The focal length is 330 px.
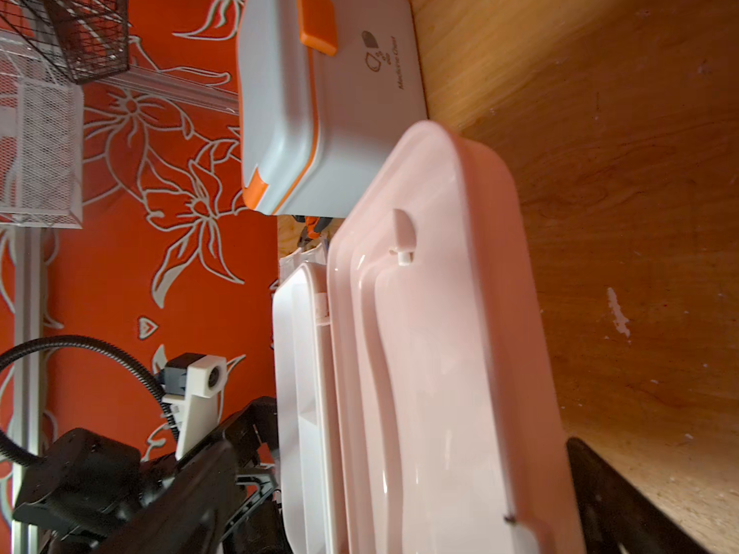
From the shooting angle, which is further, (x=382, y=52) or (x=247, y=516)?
(x=247, y=516)

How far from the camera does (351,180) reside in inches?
12.80

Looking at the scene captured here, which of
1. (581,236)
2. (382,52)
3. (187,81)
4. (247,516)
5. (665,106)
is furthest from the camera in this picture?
(187,81)

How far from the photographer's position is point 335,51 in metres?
0.282

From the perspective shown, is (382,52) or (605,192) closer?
(605,192)

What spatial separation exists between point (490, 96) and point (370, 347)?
23.2cm

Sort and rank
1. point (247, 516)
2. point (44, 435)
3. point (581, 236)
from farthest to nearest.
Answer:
point (44, 435) > point (247, 516) > point (581, 236)

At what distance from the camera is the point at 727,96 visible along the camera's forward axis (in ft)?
0.484

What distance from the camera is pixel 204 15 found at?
60.9 centimetres

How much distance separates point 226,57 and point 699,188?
0.807 m

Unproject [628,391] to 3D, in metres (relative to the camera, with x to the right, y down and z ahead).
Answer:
(0.155, 0.064, 0.187)

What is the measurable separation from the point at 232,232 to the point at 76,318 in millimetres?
324

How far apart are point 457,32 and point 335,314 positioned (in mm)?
286

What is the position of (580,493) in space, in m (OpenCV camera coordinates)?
(0.054, 0.052, 0.082)

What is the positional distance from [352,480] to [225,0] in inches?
27.86

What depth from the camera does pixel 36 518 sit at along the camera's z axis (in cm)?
33.3

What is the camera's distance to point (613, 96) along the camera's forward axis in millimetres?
192

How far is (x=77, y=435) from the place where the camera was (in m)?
0.342

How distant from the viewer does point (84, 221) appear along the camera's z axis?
718mm

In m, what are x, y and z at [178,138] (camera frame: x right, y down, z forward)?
(-0.429, -0.293, 0.797)

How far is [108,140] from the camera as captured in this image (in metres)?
0.738

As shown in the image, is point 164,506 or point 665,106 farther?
point 665,106
